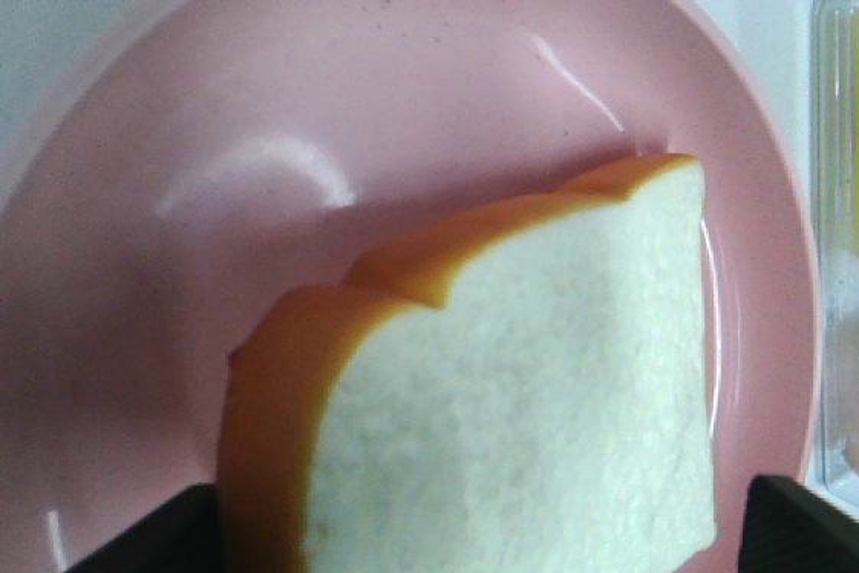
What side-to-side motion aligns the claw with the bread at (464, 455) in mm?

left by 3 mm

What's the distance from my viewpoint to the bread at (464, 455) in mm?

about 113 mm

